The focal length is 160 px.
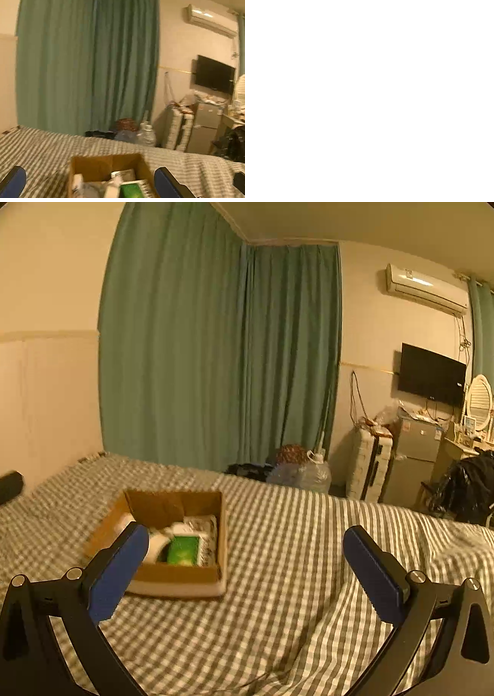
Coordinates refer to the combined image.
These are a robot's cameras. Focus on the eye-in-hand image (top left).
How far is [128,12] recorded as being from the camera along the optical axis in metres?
2.164

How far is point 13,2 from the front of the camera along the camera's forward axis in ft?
1.755

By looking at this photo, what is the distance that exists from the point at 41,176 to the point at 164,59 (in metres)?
2.168

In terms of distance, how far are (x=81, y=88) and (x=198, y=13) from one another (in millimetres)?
2019

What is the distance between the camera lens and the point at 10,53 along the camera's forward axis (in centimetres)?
59.2

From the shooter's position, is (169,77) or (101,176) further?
(169,77)

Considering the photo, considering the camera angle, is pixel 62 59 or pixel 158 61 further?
pixel 158 61

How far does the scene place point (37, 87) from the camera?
38.97 inches

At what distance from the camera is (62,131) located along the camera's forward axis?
139.9 cm

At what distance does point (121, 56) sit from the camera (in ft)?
7.428

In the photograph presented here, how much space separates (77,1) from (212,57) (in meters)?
2.001

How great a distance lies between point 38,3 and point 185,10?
2126 mm

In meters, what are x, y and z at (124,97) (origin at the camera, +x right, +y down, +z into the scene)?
(0.029, -0.022, 2.389)

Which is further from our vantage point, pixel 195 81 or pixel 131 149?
pixel 195 81

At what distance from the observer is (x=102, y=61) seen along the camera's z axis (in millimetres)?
2271

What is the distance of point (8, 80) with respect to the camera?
600 mm

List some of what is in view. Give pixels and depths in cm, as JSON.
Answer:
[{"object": "white bottle", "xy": [111, 194], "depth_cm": 31.3}, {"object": "green packet", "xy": [132, 194], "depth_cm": 31.9}]

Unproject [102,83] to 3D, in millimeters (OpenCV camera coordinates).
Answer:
(-288, -230, 2320)
